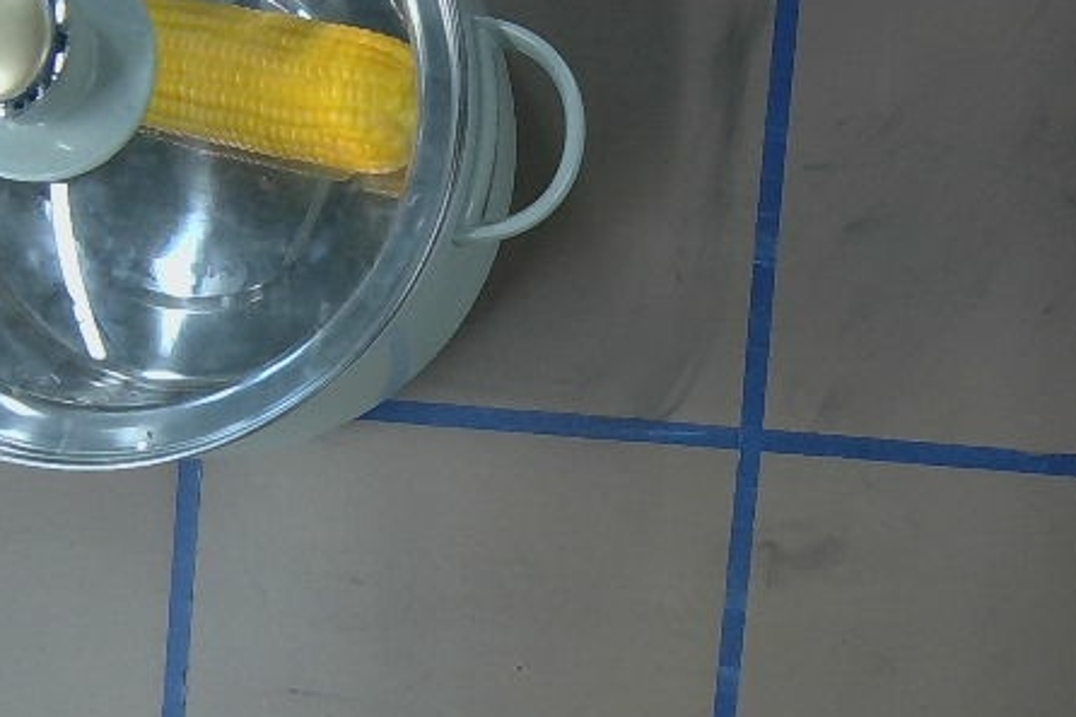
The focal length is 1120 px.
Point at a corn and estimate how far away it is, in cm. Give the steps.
Pixel: (285, 88)
Opposite edges: (263, 156), (289, 16)
Size in pixels = √((289 − 263)² + (156 − 16)²) = 142 px
Physical size ≈ 5.0 cm
Depth = focal length × physical size ÷ size in pixels = 1120 × 5.0 ÷ 142 = 39.4 cm
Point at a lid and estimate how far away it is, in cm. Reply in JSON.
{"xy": [97, 271], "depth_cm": 43.2}
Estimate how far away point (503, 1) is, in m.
0.477
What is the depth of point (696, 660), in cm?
49.3
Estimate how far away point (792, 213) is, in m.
0.481
